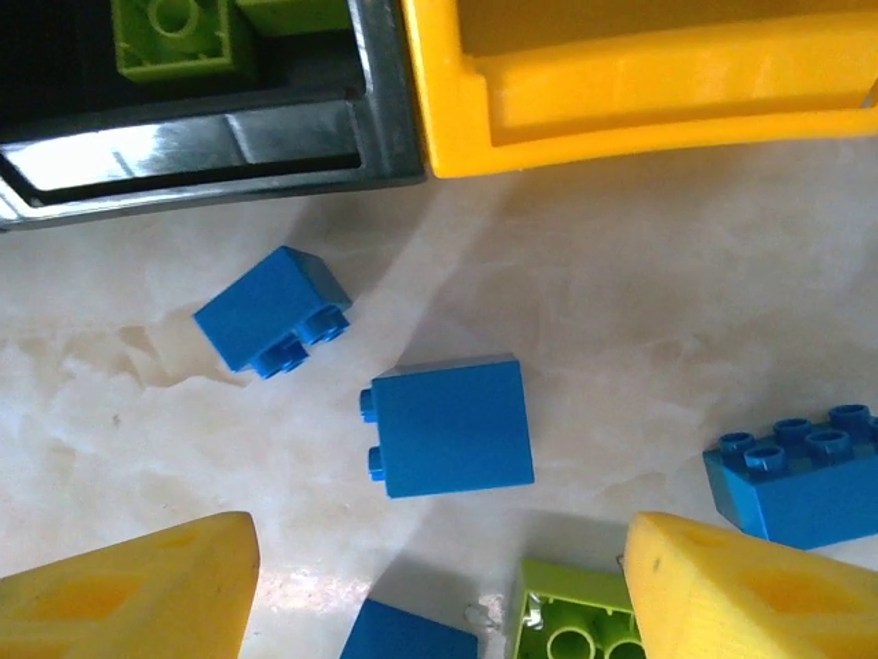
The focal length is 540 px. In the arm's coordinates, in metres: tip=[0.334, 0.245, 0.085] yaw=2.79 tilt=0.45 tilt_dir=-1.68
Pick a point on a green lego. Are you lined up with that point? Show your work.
Green lego: pixel (576, 625)
Spot straight below the gripper: (461, 470)
Error right in the image ≈ 0.030 m
Error up in the image ≈ -0.045 m
Image right, in the arm's axes = (cos(yaw), sin(yaw)) = (cos(2.79), sin(2.79)) = (-0.939, 0.344)
Image up, in the arm's axes = (-sin(yaw), cos(yaw)) = (-0.344, -0.939)
Move = error right × image right + error up × image up = 0.030 × (-0.939, 0.344) + (-0.045) × (-0.344, -0.939) = (-0.013, 0.053) m
New position = tip + move = (0.334, 0.245) + (-0.013, 0.053) = (0.321, 0.298) m
Distance to move = √((-0.013)² + 0.053²) = 0.055 m
Lined up (within 0.02 m)? 0.055 ≥ 0.02, so no
